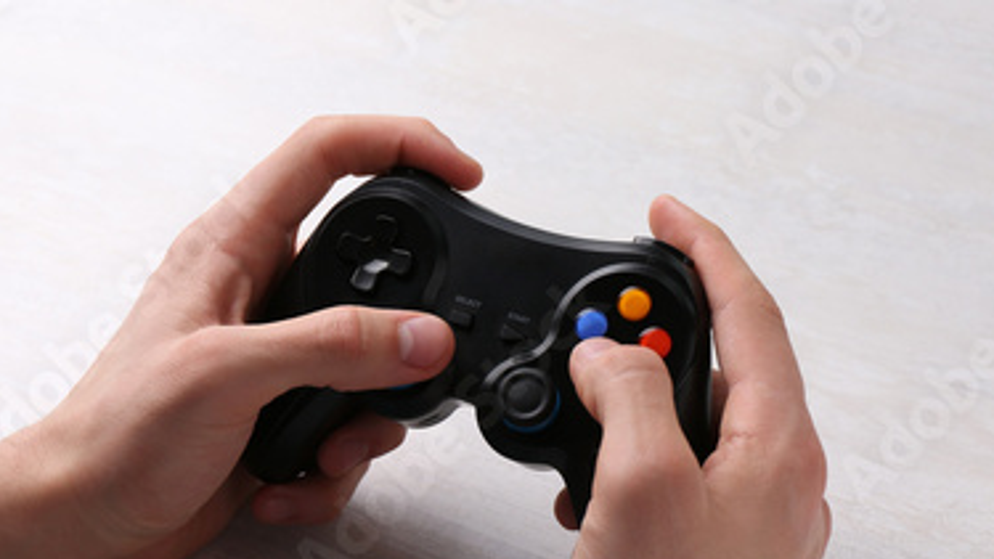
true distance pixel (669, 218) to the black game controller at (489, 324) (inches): 3
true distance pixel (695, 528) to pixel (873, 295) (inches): 8
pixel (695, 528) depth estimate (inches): 23
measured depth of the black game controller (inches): 26
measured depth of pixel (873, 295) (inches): 30
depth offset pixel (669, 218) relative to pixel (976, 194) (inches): -4
